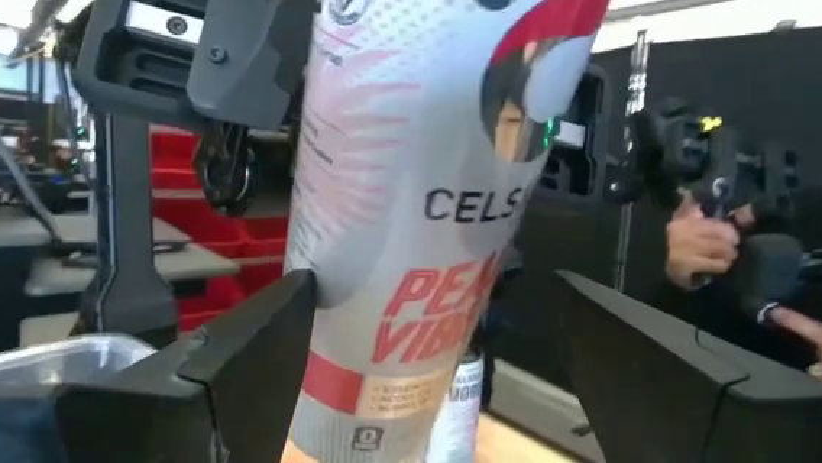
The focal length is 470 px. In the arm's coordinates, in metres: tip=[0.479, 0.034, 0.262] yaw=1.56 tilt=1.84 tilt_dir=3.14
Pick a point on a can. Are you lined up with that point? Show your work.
Can: pixel (455, 26)
Going straight down, the gripper lands at: (432, 329)
Gap right in the image ≈ -0.001 m
Gap up in the image ≈ -0.026 m (measured in the arm's xy plane; from this camera angle, the point appears above the landing spot)
Image right, in the arm's axes = (cos(yaw), sin(yaw)) = (cos(1.56), sin(1.56)) = (0.011, 1.000)
Image up, in the arm's axes = (-sin(yaw), cos(yaw)) = (-1.000, 0.011)
Move = gap right · image right + gap up · image up = -0.001 · (0.011, 1.000) + (-0.026) · (-1.000, 0.011) = (0.026, -0.001) m
New position = tip + move = (0.479, 0.034) + (0.026, -0.001) = (0.505, 0.033) m
Length of the move = √(0.026² + (-0.001)²) = 0.026 m
Lined up (within 0.02 m)? 0.026 ≥ 0.02, so no
